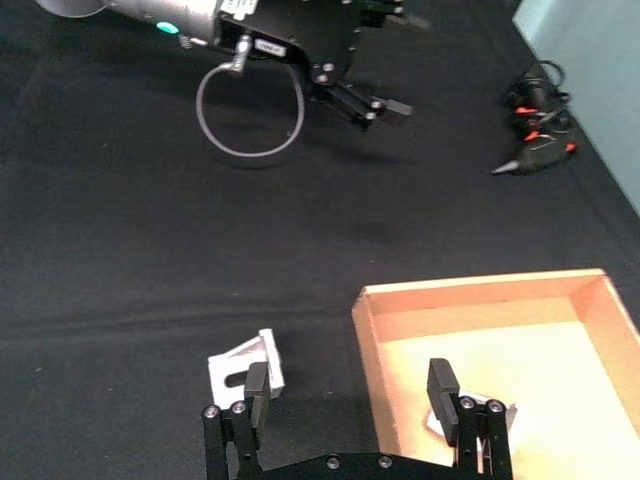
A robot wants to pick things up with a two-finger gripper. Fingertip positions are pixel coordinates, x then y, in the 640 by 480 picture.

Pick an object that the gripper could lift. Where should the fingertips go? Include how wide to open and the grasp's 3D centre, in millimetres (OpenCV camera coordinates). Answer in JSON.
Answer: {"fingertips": [[506, 111], [583, 139]], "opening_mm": 90, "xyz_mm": [246, -126, 427]}

